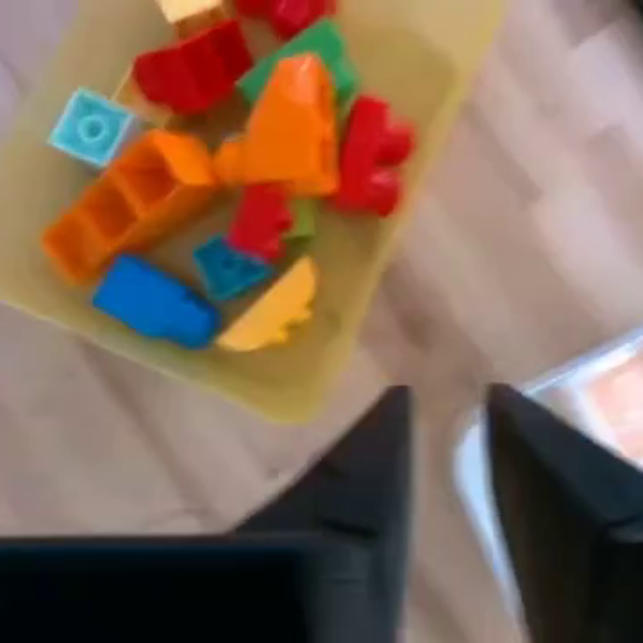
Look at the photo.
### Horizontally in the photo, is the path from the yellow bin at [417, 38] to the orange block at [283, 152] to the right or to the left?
left

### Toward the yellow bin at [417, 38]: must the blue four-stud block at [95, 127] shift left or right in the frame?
right

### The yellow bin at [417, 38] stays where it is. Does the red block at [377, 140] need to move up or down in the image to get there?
up

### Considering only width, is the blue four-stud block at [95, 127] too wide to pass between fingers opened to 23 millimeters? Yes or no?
Yes.

